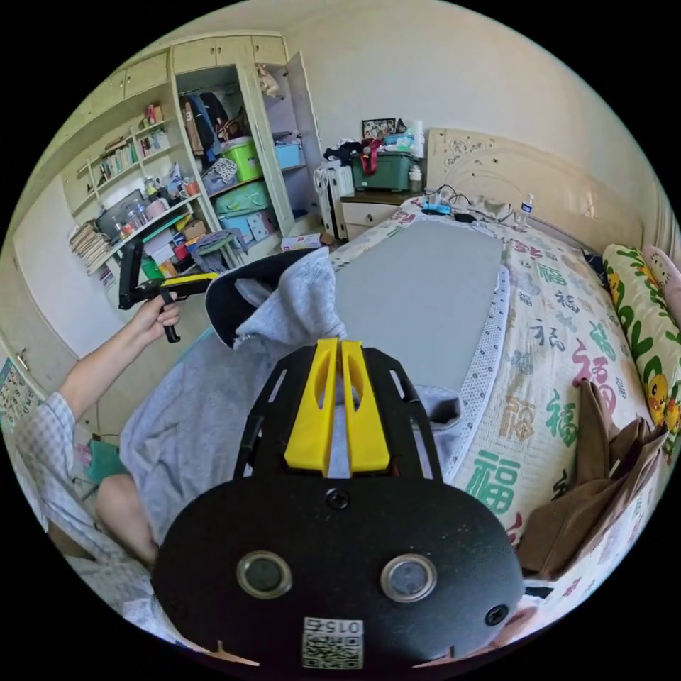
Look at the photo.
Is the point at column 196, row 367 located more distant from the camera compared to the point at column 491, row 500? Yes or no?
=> yes
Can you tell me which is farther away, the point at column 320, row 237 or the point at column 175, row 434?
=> point at column 320, row 237
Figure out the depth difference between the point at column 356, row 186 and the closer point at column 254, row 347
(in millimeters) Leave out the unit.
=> 1482
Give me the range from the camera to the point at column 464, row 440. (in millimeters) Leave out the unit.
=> 369
